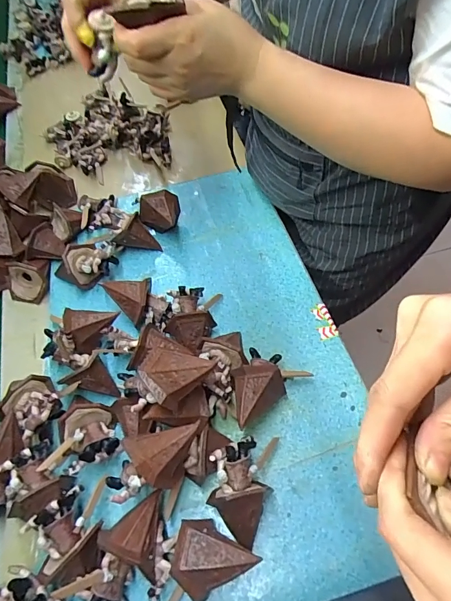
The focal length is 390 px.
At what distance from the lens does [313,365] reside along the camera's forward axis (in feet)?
1.627

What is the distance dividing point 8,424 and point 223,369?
240mm

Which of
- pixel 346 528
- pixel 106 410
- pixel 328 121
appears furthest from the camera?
pixel 106 410

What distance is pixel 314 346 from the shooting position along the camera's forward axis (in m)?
0.509

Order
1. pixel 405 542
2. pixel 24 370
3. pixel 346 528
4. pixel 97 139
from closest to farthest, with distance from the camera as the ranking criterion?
pixel 405 542 < pixel 346 528 < pixel 24 370 < pixel 97 139

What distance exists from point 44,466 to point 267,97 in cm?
42.4

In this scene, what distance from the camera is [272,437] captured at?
45.4 centimetres

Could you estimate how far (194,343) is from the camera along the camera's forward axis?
49.0 cm

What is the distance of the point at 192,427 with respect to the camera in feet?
1.221

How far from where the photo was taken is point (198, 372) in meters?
0.373

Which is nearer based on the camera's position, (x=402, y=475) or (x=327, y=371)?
(x=402, y=475)

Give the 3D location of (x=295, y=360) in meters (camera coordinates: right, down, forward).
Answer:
(0.089, 0.077, 0.500)

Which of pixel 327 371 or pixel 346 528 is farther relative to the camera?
pixel 327 371

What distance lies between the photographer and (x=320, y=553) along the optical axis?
39.2cm

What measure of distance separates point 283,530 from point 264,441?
0.089 m

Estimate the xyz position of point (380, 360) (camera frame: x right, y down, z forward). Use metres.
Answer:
(0.494, 0.191, 1.258)

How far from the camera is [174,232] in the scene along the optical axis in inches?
24.43

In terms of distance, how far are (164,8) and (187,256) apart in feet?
1.071

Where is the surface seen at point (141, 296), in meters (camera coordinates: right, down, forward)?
(-0.108, -0.005, 0.504)

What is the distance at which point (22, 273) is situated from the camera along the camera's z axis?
1.835 ft

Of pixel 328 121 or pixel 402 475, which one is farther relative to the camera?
pixel 328 121

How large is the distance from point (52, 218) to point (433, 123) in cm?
52.6

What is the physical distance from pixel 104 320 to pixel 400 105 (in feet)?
1.270
